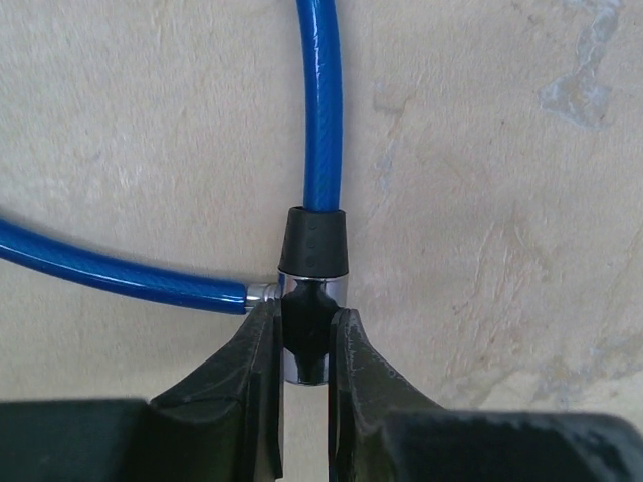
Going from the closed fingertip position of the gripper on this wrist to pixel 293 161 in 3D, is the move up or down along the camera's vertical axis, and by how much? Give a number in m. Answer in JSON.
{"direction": "up", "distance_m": 0.054}

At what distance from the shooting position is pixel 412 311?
17.6 cm

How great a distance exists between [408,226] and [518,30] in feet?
0.272

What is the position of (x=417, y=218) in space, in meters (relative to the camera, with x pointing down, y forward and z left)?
(-0.009, 0.168, -0.037)

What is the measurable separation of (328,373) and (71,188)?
0.117 metres

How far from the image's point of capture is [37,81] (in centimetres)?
14.2

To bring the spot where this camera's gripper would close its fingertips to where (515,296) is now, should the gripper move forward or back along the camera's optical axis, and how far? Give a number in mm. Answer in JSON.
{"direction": "forward", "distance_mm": 33}

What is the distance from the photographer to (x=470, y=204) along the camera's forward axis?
0.169 meters

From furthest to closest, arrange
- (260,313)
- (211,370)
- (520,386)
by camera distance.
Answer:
(520,386), (260,313), (211,370)

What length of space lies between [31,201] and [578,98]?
0.205 metres

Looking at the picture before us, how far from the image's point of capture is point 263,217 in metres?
0.161

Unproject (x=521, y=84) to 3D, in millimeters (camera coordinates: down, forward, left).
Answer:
(-59, 161, -76)

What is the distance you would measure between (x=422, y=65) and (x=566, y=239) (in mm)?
94

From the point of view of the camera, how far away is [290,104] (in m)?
0.153

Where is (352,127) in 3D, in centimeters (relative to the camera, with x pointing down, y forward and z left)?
(-4.1, 15.7, -1.1)

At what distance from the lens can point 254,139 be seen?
0.506 ft

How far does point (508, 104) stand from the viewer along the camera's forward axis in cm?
16.2

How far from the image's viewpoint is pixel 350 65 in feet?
0.501

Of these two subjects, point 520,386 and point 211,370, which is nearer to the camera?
point 211,370

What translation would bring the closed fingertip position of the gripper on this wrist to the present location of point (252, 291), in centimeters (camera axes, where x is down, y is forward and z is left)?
(-0.7, 1.3, 2.2)

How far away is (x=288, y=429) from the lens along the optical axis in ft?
0.288

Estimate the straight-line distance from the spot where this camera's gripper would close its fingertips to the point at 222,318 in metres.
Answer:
0.040

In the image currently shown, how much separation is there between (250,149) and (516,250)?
0.375ft

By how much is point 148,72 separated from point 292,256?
78 millimetres

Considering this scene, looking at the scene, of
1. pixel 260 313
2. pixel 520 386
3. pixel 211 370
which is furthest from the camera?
pixel 520 386

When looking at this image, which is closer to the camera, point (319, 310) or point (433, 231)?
point (319, 310)

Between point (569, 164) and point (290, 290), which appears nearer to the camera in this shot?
point (290, 290)
